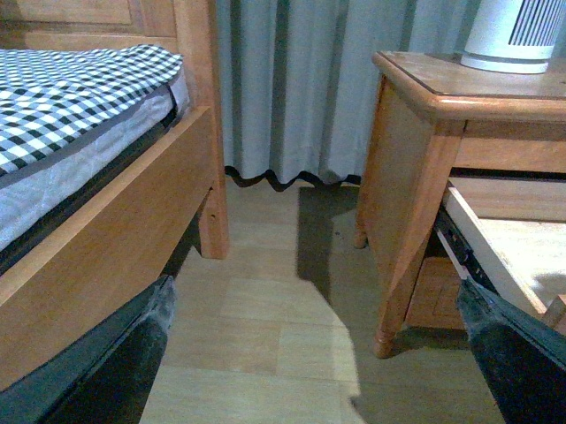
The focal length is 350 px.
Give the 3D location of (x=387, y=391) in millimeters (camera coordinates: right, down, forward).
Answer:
(181, 300, 602)

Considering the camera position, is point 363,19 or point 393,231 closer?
point 393,231

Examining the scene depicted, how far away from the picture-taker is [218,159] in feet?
2.319

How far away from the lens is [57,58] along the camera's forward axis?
1.700 ft

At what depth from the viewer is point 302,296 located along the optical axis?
31.27 inches

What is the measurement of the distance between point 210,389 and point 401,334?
1.250ft

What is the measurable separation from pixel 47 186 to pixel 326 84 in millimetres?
875

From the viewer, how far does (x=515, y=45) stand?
20.76 inches

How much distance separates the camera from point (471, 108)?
1.315 feet

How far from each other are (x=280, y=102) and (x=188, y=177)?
56.3 cm

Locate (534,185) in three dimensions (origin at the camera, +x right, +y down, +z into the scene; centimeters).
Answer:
(30.9, -3.9, 42.9)

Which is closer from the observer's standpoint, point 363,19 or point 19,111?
point 19,111

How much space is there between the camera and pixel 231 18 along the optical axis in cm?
94.7

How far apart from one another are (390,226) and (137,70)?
1.474 ft

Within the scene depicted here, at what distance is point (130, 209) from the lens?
38.6 cm

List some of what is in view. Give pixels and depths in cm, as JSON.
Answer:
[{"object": "nightstand", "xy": [416, 177], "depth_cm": 47.4}, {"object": "checked mattress", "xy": [63, 98], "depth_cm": 34.8}]

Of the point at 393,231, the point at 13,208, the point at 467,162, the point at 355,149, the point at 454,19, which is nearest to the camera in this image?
the point at 13,208

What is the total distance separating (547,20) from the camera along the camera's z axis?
504mm
